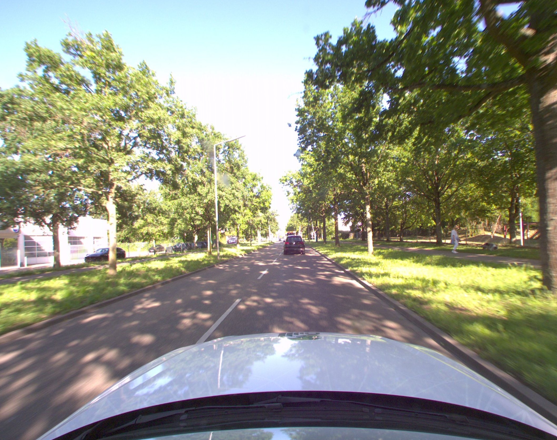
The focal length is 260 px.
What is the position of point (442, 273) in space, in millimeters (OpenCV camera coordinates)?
(5451, 1747, 8034)

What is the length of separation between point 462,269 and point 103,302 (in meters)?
11.2

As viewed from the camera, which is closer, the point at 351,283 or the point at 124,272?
the point at 351,283

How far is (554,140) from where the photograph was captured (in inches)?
167

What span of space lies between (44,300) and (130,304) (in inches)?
75.5

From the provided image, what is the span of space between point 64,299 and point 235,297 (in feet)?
14.3

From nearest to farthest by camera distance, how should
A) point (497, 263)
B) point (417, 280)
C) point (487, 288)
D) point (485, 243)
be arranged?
point (487, 288) → point (417, 280) → point (497, 263) → point (485, 243)

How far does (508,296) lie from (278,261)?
12.1 meters

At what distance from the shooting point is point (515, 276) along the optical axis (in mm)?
6506

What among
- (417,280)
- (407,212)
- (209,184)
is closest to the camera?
(417,280)

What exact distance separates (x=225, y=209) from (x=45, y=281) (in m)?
14.1

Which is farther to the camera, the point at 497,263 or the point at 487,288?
the point at 497,263

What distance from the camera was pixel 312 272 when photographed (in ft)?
34.7

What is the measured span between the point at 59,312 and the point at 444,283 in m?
8.97

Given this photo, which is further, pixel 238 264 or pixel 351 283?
pixel 238 264

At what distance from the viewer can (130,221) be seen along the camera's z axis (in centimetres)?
1916

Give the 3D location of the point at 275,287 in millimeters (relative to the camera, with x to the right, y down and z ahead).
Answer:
(-69, 2007, 7586)

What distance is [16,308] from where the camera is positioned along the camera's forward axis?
6.31 meters

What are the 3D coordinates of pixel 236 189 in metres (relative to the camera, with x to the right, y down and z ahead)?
(-3.68, -2.62, 23.48)

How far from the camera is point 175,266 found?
45.5ft

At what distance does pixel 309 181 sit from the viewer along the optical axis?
27.9 m

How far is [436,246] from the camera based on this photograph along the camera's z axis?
1912cm

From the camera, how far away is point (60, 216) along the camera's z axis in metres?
16.2
